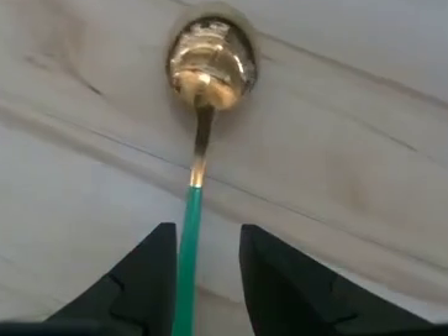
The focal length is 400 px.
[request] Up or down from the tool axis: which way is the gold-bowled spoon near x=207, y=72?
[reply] up
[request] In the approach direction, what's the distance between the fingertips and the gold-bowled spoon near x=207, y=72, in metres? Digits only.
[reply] 0.045
